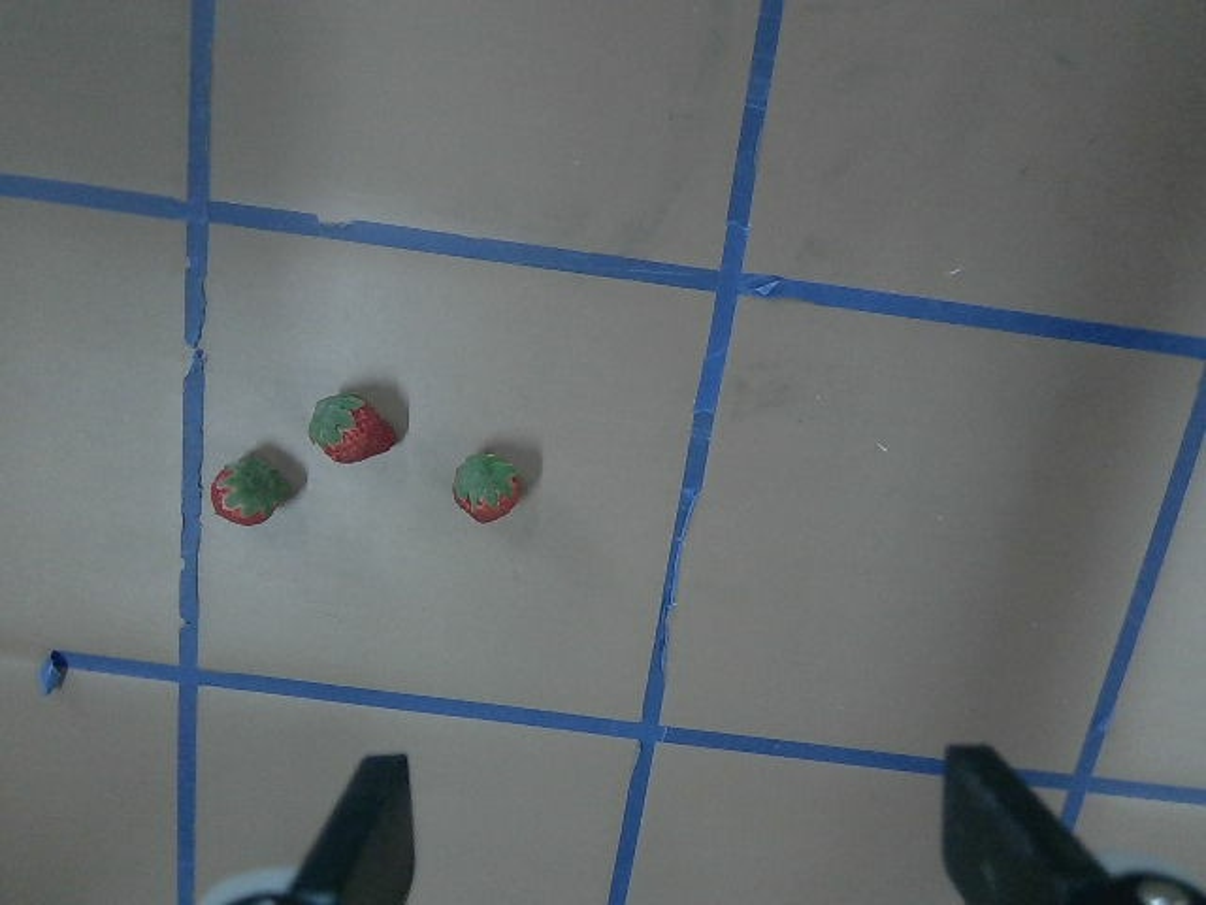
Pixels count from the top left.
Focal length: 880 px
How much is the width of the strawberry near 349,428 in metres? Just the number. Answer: 0.033
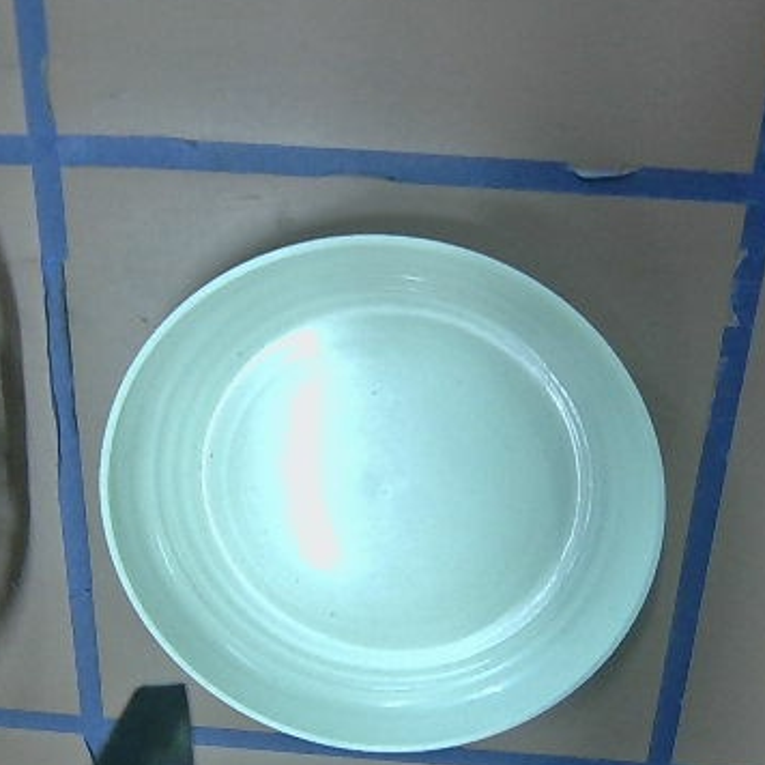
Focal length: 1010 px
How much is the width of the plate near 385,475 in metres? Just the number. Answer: 0.195
